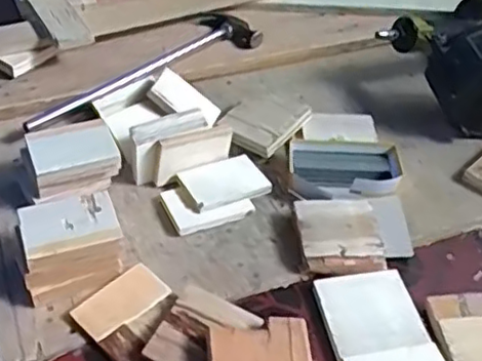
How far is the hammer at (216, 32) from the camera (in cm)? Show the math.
Edges: (24, 123), (262, 34)
Actual size parallel to the image plane ≈ 33.9 cm
Apparent size = √((262 − 24)² + (123 − 34)²) = 254 px
Focal length ≈ 680 px
Depth = focal length × actual size ÷ apparent size = 680 × 33.9 ÷ 254 = 90.8 cm
